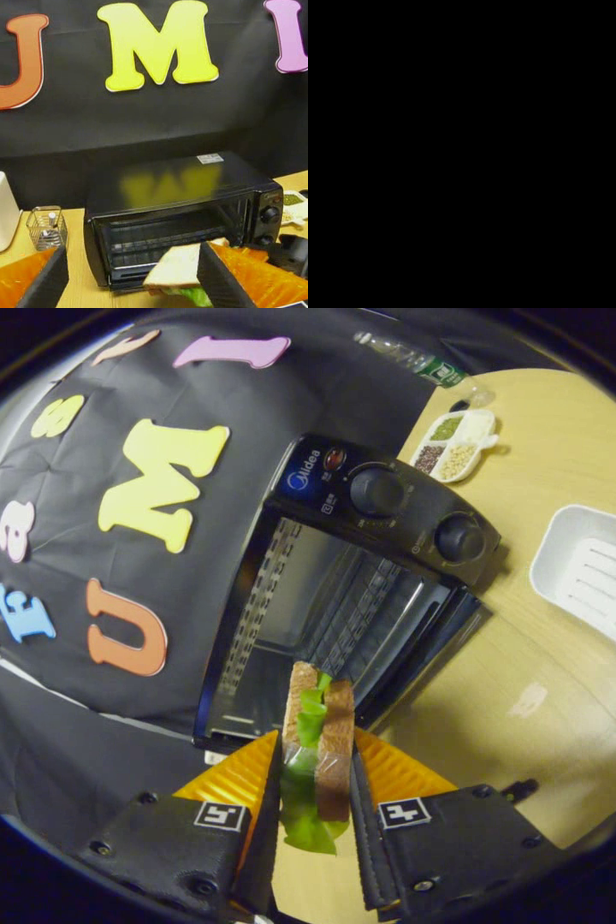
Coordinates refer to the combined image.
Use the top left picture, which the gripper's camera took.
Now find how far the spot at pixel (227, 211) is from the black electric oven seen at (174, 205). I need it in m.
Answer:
0.180 metres.
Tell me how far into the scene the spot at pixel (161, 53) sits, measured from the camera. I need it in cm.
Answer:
73.4 centimetres.
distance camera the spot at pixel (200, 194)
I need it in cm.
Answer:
42.8 centimetres.
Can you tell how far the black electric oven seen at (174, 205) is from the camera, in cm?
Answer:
40.2 centimetres.
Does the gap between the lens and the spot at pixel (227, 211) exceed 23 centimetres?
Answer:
Yes.
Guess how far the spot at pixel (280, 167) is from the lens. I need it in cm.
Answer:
90.3 centimetres.
